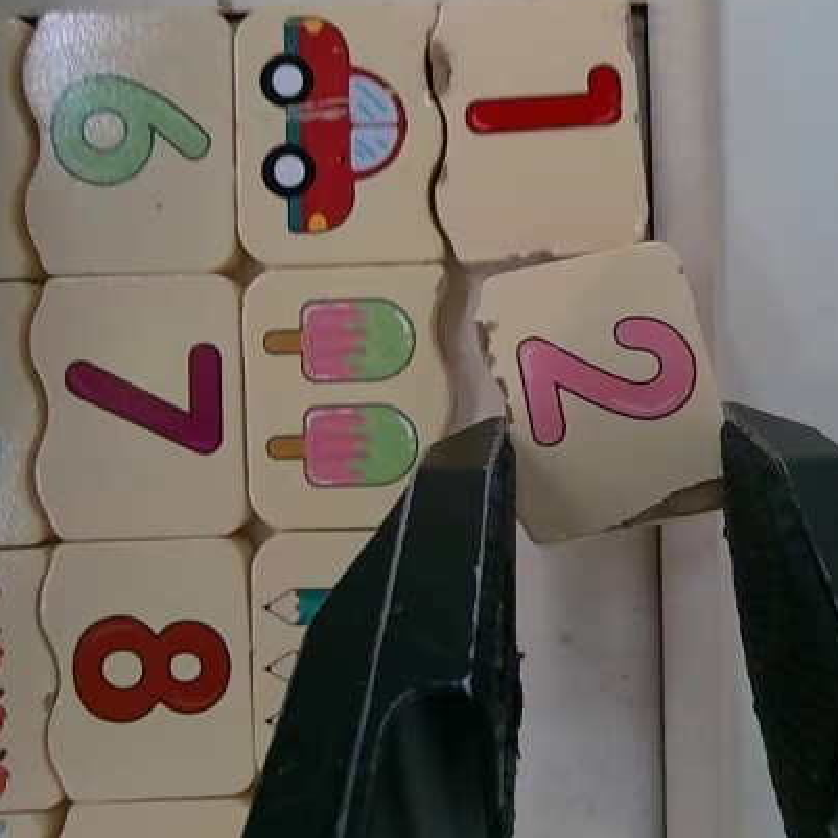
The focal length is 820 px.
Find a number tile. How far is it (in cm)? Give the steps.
Pixel: (596, 347)
Opposite edges: (577, 260), (633, 524)
Span in the image = sqrt((633 - 577)^2 + (524 - 260)^2) = 270 px
Real span ≈ 3.3 cm
Depth = focal length * real span / span in the image = 820 * 3.3 / 270 = 10.0 cm
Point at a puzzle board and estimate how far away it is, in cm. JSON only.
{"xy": [590, 604], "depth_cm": 11.1}
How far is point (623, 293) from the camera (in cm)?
10.1
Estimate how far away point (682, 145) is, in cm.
11.0
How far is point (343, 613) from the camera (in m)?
0.07
